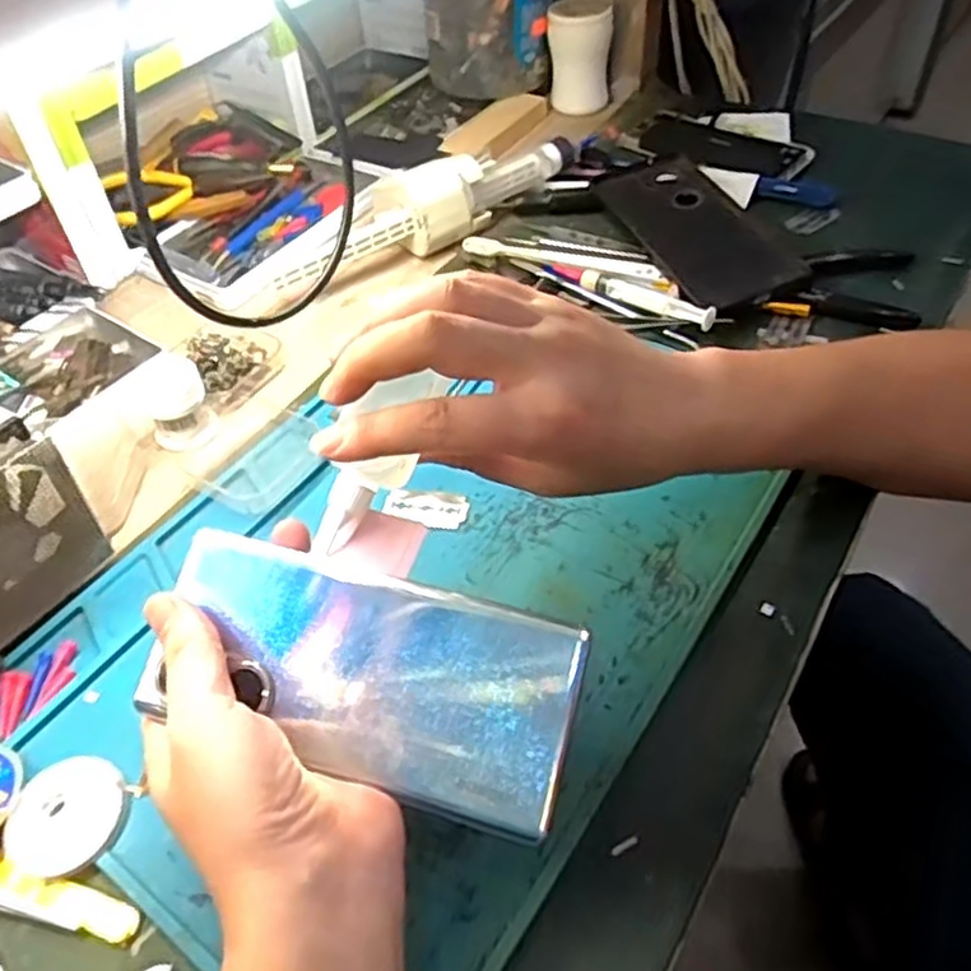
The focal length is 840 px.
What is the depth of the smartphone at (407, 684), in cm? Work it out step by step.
Edges: (175, 594), (576, 709)
True size across the view ≈ 15.1 cm
Apparent size = sqrt((576 - 175)^2 + (709 - 594)^2) = 417 px
Depth = focal length * true size / apparent size = 840 * 15.1 / 417 = 30.4 cm
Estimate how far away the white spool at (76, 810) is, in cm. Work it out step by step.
Edges: (13, 867), (114, 766)
True size across the view ≈ 5.4 cm
Apparent size = sqrt((114 - 13)^2 + (867 - 766)^2) = 143 px
Depth = focal length * true size / apparent size = 840 * 5.4 / 143 = 31.7 cm
